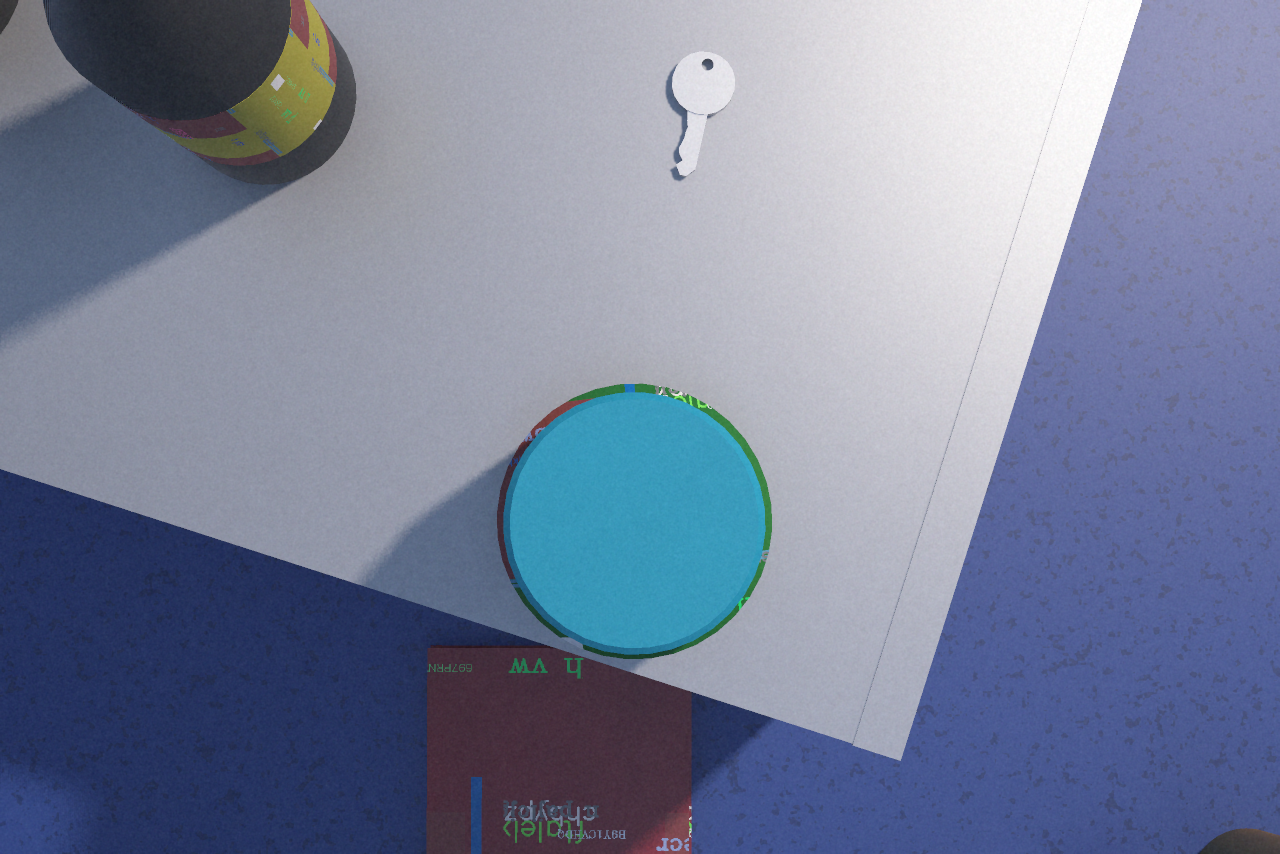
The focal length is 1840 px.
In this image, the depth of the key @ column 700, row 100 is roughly 61.0 cm.
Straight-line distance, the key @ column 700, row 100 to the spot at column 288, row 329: 15.7 cm.
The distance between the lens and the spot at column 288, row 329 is 61.2 cm.
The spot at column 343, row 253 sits 61.3 cm from the camera.
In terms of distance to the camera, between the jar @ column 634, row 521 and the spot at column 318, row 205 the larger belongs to the spot at column 318, row 205.
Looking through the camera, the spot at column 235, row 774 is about 86.4 cm away.
